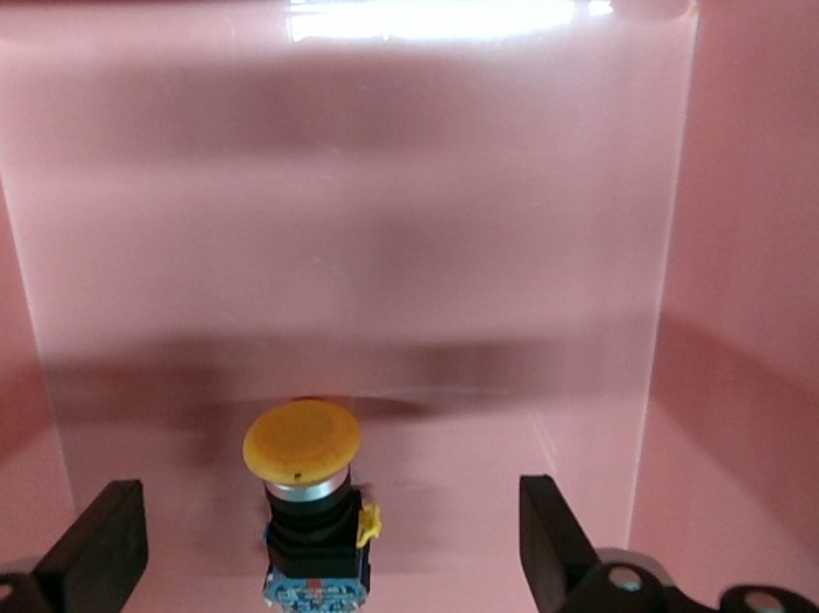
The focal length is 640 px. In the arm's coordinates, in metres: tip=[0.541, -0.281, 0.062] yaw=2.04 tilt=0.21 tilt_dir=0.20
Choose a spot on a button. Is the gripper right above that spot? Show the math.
Button: at (310, 518)
Where the gripper would land: (354, 366)
Error right in the image ~ -0.013 m
Error up in the image ~ -0.041 m
Image right, in the arm's axes = (cos(yaw), sin(yaw)) = (cos(2.04), sin(2.04)) = (-0.452, 0.892)
Image up, in the arm's axes = (-sin(yaw), cos(yaw)) = (-0.892, -0.452)
Move = error right * image right + error up * image up = -0.013 * (-0.452, 0.892) + (-0.041) * (-0.892, -0.452) = (0.042, 0.007) m
New position = tip + move = (0.541, -0.281) + (0.042, 0.007) = (0.583, -0.274) m
Length of the move = sqrt(0.042**2 + 0.007**2) = 0.043 m
Lined up (within 0.02 m)? 0.043 >= 0.02, so no
